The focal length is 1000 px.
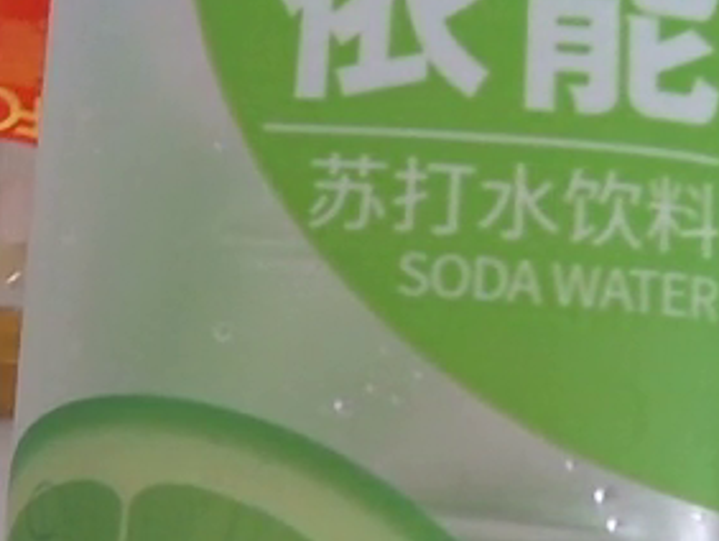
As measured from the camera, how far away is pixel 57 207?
65 mm

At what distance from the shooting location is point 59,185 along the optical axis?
0.065m

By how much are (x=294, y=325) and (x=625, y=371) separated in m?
0.019

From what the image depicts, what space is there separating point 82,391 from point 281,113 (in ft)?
0.067

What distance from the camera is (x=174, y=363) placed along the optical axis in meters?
0.058

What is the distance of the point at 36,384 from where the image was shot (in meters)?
0.063

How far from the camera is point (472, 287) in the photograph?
0.185ft

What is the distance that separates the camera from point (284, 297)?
0.188 feet

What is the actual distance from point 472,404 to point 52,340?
27 mm

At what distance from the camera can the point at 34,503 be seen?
6.0 centimetres

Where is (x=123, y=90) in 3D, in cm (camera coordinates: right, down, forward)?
(-1.5, -1.1, 6.3)

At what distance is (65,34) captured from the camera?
68mm

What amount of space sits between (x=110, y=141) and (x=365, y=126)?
16 mm

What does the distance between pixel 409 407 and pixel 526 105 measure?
19 mm

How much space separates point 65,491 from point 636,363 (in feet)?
0.112

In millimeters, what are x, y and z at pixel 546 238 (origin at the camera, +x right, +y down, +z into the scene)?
(11, -2, 57)

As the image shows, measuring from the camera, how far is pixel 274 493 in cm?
5.5

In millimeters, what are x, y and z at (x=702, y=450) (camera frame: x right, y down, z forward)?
(19, 10, 56)
